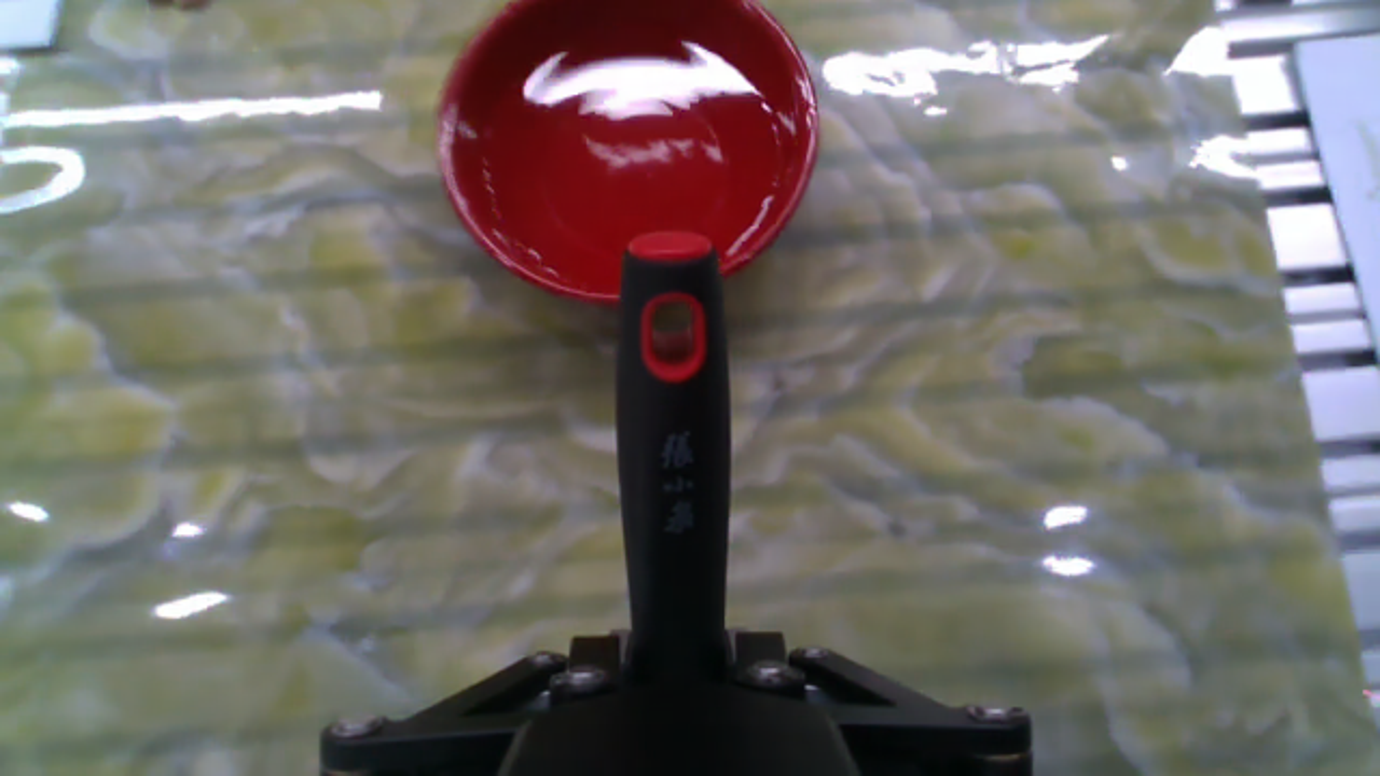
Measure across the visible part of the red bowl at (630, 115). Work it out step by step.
Real size ≈ 16.1 cm
Edge pixels: (440, 151), (816, 151)
Apparent size = 816 - 440 = 376 px
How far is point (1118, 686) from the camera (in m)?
0.41
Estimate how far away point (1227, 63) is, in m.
0.48
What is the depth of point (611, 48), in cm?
46.1
